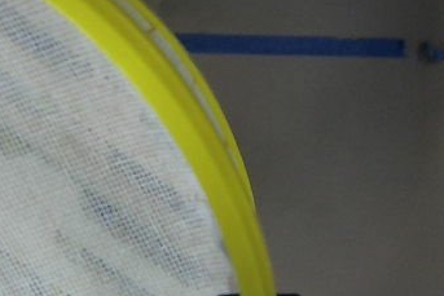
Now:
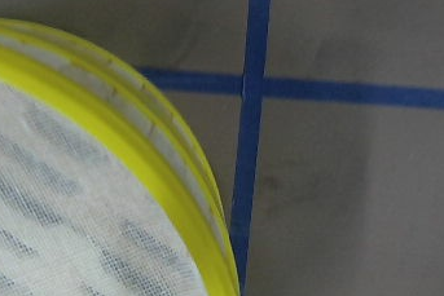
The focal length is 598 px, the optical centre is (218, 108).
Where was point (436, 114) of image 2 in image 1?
[282, 59]
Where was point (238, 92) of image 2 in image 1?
hidden
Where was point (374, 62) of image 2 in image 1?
[218, 12]
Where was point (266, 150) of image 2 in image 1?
hidden
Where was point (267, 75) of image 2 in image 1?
hidden
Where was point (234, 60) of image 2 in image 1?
hidden
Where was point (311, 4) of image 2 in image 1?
out of view
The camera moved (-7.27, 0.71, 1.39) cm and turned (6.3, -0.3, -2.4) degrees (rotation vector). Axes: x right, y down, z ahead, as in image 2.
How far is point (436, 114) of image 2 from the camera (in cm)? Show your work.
Same point in image 1: (282, 59)
Lens distortion: small
Corrected for the turn = (282, 59) rotated by (-6.3, 0.3, 2.4) degrees = (286, 128)
Shift in x = 286 - 436 = -150 px
Pixels from centre = 286 - 218 = 68 px
Depth = (focal length · move right - pixels from centre · move ahead) / shift = (598 · (-7.27) - 68 · 1.39) / (-150) = (-4347.46 - 94.52) / (-150) = -4441.98 / (-150) = 29.6 cm
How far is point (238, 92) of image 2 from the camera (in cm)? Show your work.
Same point in image 1: hidden, so can't triangulate
Estimated depth ≈ 28.9 cm
